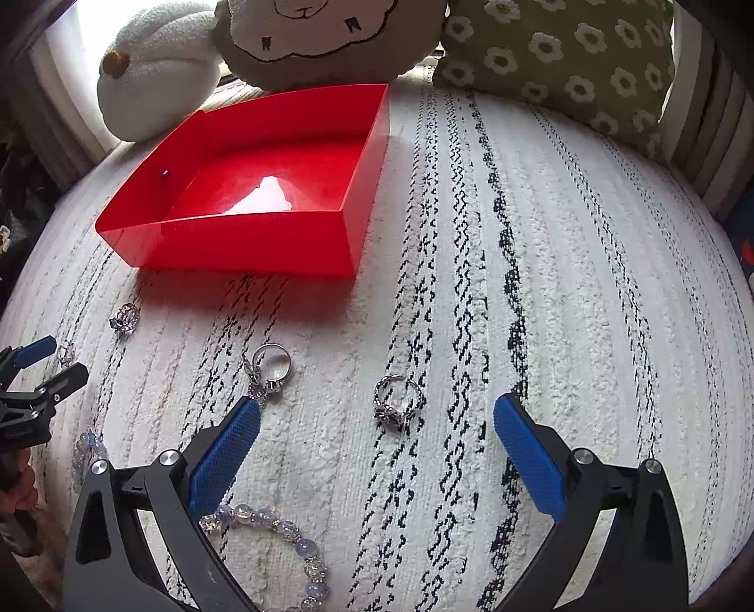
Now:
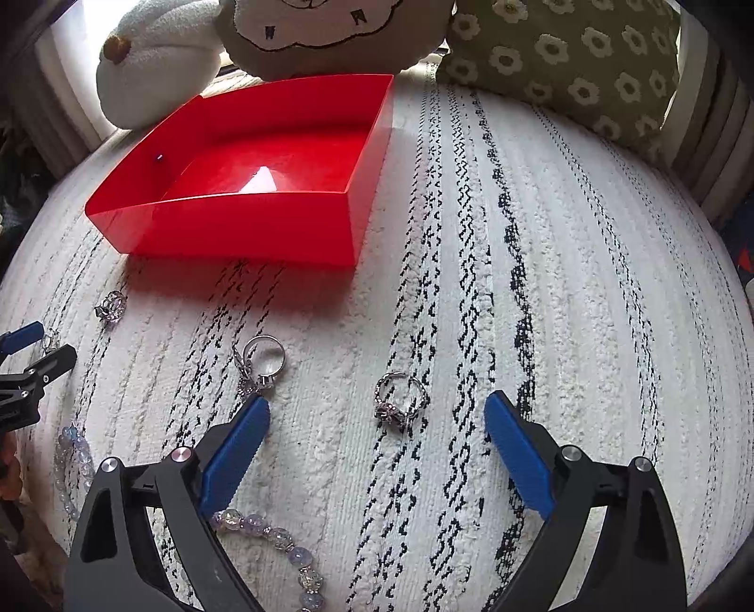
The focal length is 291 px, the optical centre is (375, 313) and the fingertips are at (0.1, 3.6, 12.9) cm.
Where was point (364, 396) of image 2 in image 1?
[364, 398]
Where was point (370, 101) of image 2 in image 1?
[365, 112]
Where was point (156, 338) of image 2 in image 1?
[169, 348]
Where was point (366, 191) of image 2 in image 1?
[363, 203]
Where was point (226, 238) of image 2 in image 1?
[232, 253]
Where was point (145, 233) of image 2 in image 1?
[154, 248]
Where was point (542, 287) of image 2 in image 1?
[536, 290]
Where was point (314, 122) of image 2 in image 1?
[311, 134]
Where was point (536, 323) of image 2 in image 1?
[529, 325]
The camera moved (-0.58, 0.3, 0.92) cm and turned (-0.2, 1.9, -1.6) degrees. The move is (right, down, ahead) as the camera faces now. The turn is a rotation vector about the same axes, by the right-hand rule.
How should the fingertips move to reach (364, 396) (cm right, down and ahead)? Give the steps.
In image 1: (364, 398)
Lens distortion: small
With the camera's turn undone = (364, 398) rotated by (0.2, -1.9, 1.6) degrees = (352, 397)
Disparity in x = 352 - 364 = -12 px
Pixels from centre = 352 - 375 = -23 px
Depth = (focal length * move right - pixels from centre * move ahead) / disparity = (291 * (-0.58) - (-23) * 0.92) / (-12) = (-168.78 - (-21.16)) / (-12) = -147.62 / (-12) = 12.3 cm
Right of the camera ~ -0.5 cm
Down from the camera ~ 3.7 cm
Offset = (right, down, depth) - fingertips = (-0.5, 3.7, 12.3) - (0.1, 3.6, 12.9) = (-0.6, 0.1, -0.6) cm
Between the fingers? yes
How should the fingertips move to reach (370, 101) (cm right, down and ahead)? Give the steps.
In image 1: (365, 112)
Lens distortion: too large to triangulate
Depth ~ 20.4 cm
Right of the camera ~ -0.4 cm
Down from the camera ~ -18.4 cm
Offset = (right, down, depth) - fingertips = (-0.4, -18.4, 20.4) - (0.1, 3.6, 12.9) = (-0.5, -22.0, 7.5) cm
Between the fingers? no
